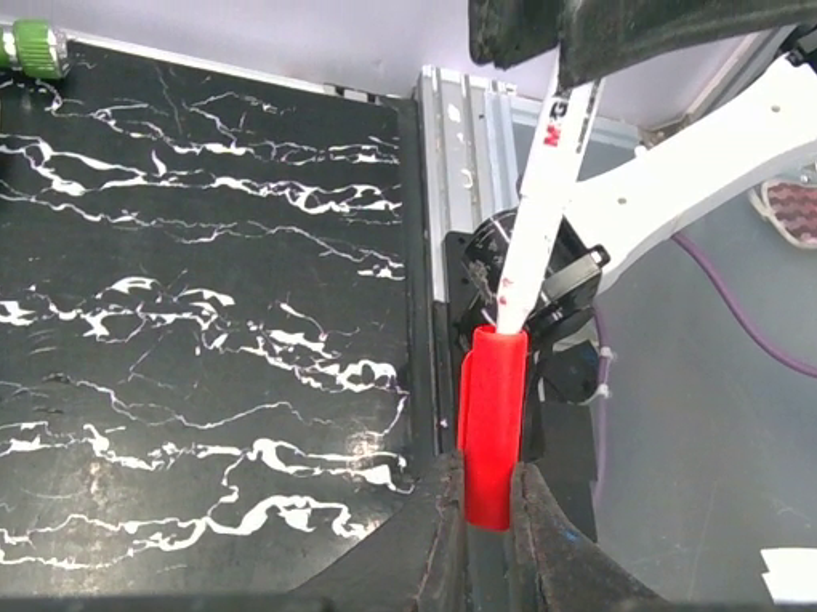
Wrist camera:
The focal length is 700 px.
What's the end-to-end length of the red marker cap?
3.9 centimeters
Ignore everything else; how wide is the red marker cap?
1.2 centimeters
